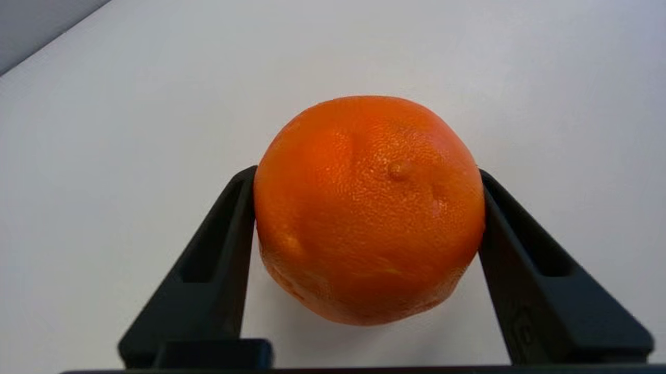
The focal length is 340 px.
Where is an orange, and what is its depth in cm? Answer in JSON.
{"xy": [368, 188], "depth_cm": 7.9}
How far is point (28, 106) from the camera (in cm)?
16.8
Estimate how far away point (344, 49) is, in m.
0.18
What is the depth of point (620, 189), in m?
0.17
